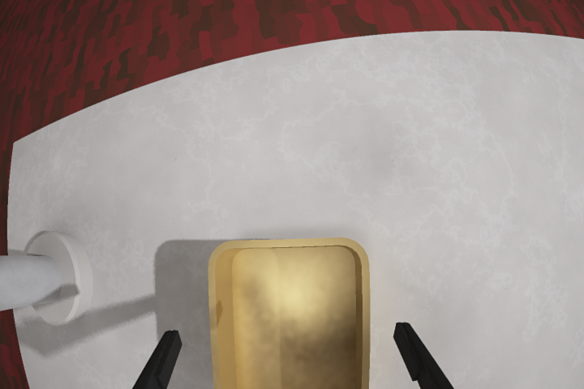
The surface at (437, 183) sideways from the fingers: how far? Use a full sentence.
Measured sideways from the fingers, the position of the surface at (437, 183) is 115 millimetres to the right.
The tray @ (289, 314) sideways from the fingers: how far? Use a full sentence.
Measured sideways from the fingers, the position of the tray @ (289, 314) is 4 millimetres to the right.
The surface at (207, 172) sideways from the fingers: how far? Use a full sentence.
Measured sideways from the fingers, the position of the surface at (207, 172) is 59 millimetres to the left.
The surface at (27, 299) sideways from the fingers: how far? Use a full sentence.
Measured sideways from the fingers, the position of the surface at (27, 299) is 205 millimetres to the left.
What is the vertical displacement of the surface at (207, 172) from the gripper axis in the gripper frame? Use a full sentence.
Seen from the wrist camera, the surface at (207, 172) sits off the gripper axis vertically, at 37 millimetres up.
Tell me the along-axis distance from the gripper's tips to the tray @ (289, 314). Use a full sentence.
The axial distance from the jaws to the tray @ (289, 314) is 79 millimetres.
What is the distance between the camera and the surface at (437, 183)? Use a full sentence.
The camera sees the surface at (437, 183) at a depth of 210 millimetres.
